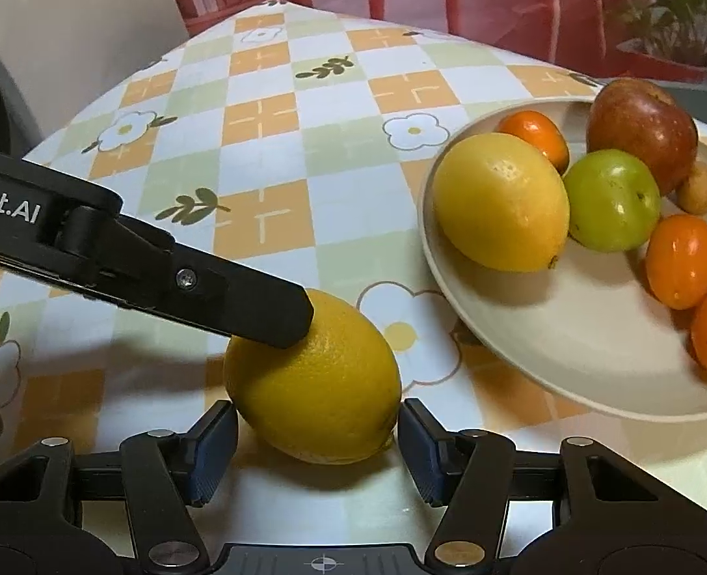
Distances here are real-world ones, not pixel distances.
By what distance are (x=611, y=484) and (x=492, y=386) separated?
0.108 metres

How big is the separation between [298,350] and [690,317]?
0.176 meters

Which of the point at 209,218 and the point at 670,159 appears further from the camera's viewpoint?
the point at 209,218

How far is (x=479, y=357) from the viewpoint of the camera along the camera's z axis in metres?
0.192

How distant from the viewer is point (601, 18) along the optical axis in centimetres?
70.4

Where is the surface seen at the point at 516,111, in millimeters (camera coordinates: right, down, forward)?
(92, -99, 250)

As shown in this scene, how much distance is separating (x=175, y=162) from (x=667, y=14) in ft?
3.056

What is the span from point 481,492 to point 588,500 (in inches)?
0.73

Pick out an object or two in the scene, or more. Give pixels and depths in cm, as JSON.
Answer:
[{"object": "red apple", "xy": [643, 129], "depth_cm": 18.9}, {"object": "green fruit", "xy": [611, 201], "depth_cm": 18.0}, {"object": "loose yellow lemon", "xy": [315, 383], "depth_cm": 12.6}, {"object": "beige plate", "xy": [594, 338], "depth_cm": 18.4}]

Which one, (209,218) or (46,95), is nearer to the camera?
(209,218)

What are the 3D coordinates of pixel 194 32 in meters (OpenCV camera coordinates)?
(-0.255, -0.423, 0.694)

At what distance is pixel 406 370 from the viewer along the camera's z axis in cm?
19.4

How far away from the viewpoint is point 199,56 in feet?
1.396

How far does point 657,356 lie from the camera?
0.570 ft

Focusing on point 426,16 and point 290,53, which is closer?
point 290,53

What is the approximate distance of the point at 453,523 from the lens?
66mm

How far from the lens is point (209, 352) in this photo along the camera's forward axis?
0.696 ft

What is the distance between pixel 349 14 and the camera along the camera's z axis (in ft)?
2.305
